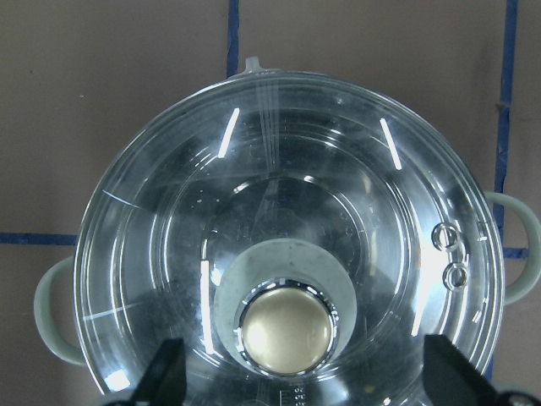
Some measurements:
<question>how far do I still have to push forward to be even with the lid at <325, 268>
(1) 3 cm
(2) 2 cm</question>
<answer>1</answer>
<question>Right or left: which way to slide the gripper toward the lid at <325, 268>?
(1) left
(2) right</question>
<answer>2</answer>
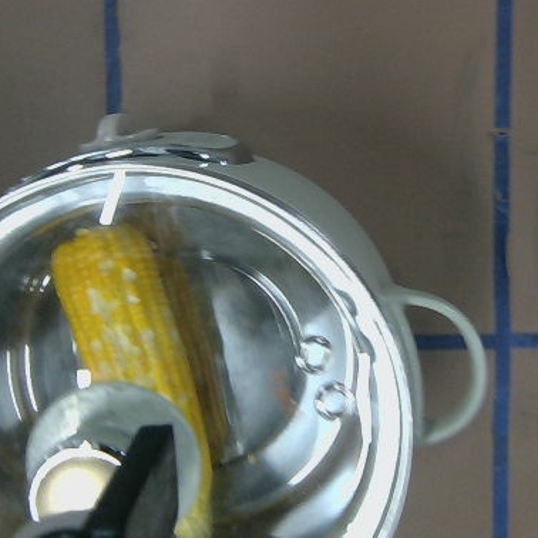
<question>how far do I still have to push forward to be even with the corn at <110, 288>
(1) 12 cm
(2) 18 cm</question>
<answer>2</answer>
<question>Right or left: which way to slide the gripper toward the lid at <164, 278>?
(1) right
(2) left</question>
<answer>2</answer>
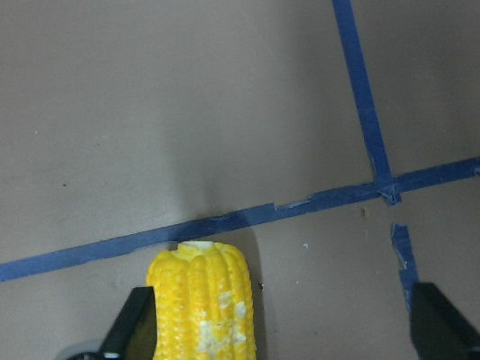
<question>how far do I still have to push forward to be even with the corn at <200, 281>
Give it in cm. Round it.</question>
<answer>3 cm</answer>
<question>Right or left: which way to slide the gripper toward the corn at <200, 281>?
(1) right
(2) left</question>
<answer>2</answer>
